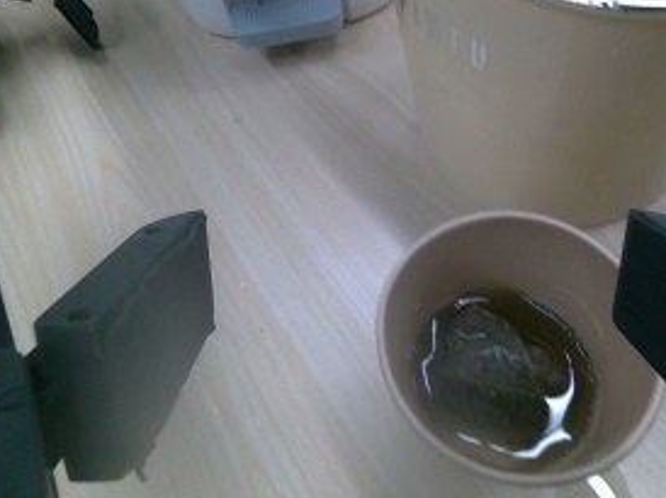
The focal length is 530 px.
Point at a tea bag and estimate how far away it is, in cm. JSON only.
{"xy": [494, 375], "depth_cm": 17.2}
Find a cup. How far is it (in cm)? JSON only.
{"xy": [497, 249], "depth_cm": 16.9}
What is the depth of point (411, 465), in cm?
19.8
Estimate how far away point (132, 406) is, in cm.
7.0
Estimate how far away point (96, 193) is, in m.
0.296
